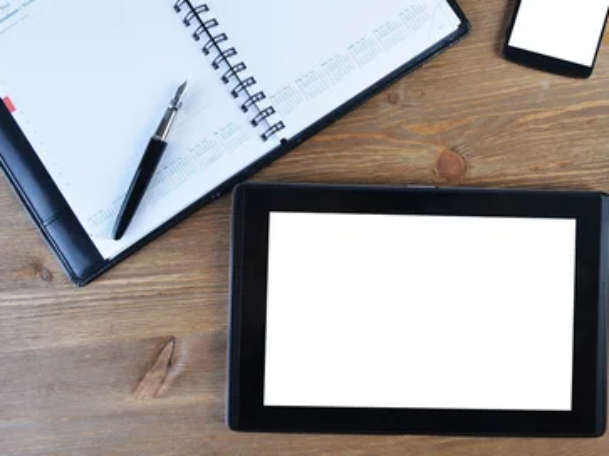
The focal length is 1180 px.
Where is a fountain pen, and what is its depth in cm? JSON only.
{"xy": [148, 163], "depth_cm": 82.7}
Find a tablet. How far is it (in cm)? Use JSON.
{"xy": [418, 309], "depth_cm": 83.0}
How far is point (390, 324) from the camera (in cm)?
82.9
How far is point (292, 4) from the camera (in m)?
0.850
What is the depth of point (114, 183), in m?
0.836
